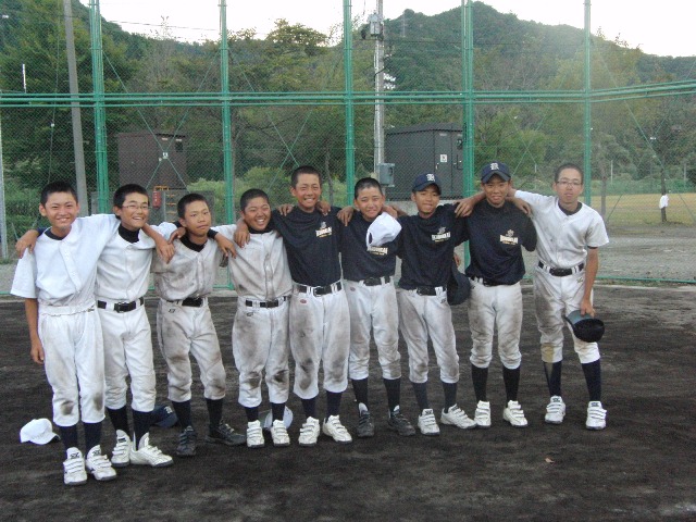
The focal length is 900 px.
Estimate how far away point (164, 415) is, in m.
5.829
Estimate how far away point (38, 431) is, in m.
5.491
